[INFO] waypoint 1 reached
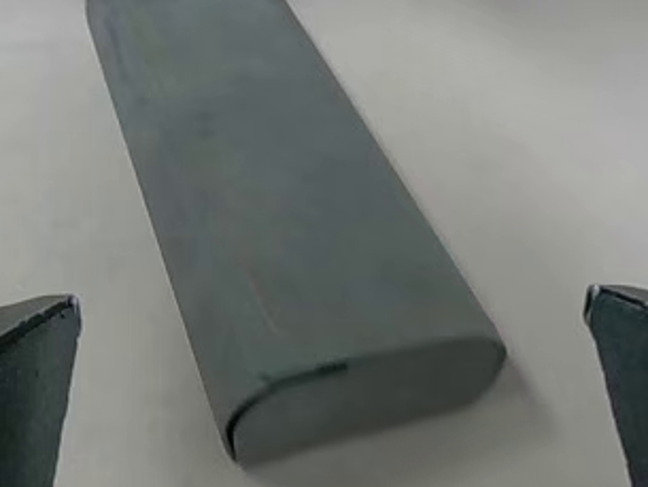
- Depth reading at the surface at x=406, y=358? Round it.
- Approximately 16 centimeters.
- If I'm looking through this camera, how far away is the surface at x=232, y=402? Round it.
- Approximately 15 centimeters.
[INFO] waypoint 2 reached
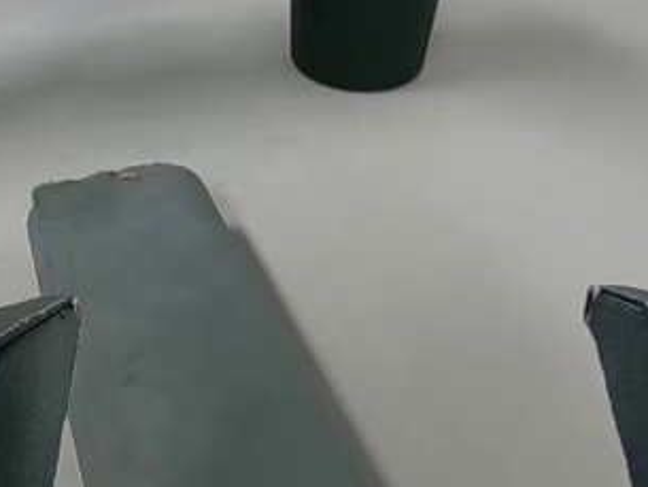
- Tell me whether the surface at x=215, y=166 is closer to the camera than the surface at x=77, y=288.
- No.
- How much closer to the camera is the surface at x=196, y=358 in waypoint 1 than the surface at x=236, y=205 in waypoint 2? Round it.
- 11 centimeters.
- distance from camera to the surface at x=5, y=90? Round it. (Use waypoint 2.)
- Approximately 31 centimeters.
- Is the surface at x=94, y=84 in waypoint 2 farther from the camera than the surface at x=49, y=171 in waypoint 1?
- Yes.
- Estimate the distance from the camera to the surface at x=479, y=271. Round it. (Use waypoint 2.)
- Approximately 26 centimeters.
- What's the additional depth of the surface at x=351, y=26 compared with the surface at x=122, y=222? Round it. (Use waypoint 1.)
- Approximately 7 centimeters.
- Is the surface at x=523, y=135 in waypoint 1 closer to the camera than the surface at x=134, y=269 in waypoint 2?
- No.
